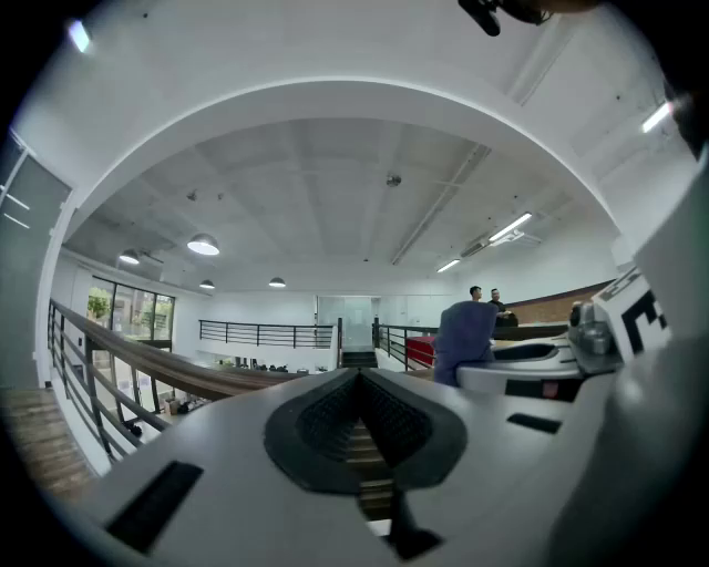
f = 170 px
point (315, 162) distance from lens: 2.46 m.
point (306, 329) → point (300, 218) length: 4.29 m.
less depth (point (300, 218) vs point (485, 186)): Point (485, 186).
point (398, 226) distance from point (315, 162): 2.70 m.
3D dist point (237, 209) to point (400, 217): 4.00 m.
